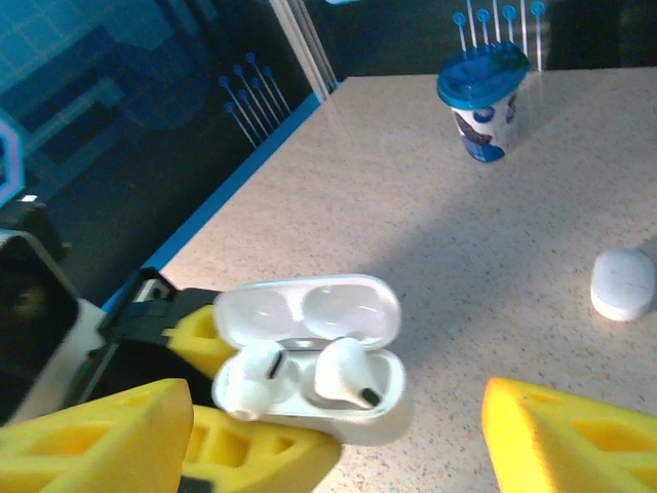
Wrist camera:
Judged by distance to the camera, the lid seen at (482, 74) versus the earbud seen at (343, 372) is farther.
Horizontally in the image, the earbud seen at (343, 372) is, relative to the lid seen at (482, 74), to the left.
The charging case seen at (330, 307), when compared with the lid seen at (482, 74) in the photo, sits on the left.
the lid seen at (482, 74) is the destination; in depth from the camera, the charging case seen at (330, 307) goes farther
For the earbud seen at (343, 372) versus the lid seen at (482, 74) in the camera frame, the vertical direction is down.
